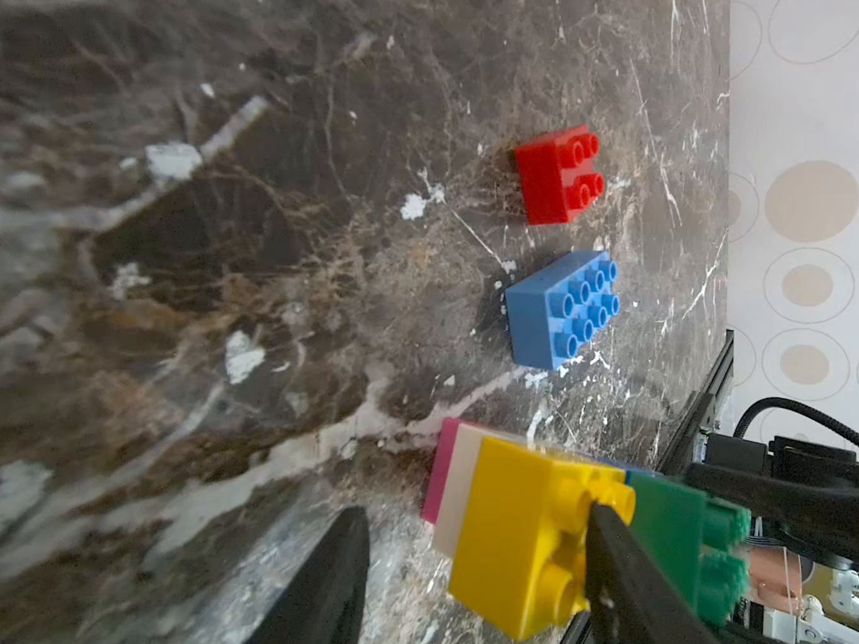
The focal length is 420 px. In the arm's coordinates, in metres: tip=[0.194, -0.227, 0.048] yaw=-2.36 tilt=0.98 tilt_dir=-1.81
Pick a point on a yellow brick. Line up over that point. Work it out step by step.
Yellow brick: at (516, 541)
Where the gripper would land: (473, 530)
Error right in the picture ≈ -0.004 m
Error up in the picture ≈ 0.004 m
Picture right, in the arm's axes = (cos(yaw), sin(yaw)) = (cos(-2.36), sin(-2.36)) = (-0.710, -0.704)
Picture up, in the arm's axes = (-sin(yaw), cos(yaw)) = (0.704, -0.710)
Move = error right × picture right + error up × picture up = -0.004 × (-0.710, -0.704) + 0.004 × (0.704, -0.710) = (0.006, 0.000) m
New position = tip + move = (0.194, -0.227) + (0.006, 0.000) = (0.200, -0.227) m
Distance to move = √(0.006² + 0.000²) = 0.006 m
Lined up already (within 0.02 m)? 0.006 < 0.02, so yes
